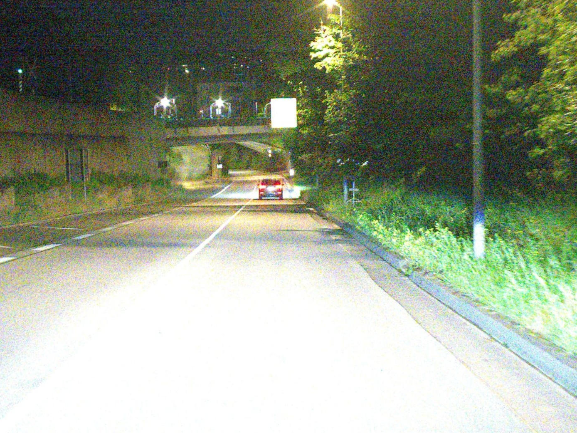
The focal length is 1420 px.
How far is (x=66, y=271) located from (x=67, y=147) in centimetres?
5690

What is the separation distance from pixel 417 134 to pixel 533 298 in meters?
29.8

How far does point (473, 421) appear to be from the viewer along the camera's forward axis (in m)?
9.17

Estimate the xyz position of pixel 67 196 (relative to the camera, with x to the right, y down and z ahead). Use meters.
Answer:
(-10.05, -0.88, 64.91)

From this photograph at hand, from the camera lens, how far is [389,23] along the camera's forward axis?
38.6m

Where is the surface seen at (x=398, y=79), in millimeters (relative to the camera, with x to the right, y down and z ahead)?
(3272, -4047, 42338)

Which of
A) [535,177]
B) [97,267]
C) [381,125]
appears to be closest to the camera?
[97,267]

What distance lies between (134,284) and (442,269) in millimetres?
4433

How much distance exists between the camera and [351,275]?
22.9 meters

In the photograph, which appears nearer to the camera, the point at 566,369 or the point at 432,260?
the point at 566,369

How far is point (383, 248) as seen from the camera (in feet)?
100

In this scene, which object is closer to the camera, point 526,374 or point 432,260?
point 526,374

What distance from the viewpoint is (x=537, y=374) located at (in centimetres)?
1128

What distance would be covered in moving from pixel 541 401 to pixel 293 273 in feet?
43.9

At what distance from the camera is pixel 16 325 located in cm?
1487

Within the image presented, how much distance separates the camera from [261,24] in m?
66.8

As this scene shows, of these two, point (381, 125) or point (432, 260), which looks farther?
point (381, 125)

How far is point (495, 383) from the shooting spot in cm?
1084

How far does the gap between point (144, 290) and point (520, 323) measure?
23.6 feet

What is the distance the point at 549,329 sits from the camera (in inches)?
492

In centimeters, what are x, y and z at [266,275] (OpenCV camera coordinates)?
(-35, 93, 2269)

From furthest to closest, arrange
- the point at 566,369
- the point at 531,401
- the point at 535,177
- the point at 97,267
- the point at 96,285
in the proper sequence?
the point at 535,177 → the point at 97,267 → the point at 96,285 → the point at 566,369 → the point at 531,401

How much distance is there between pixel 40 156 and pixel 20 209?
22843mm
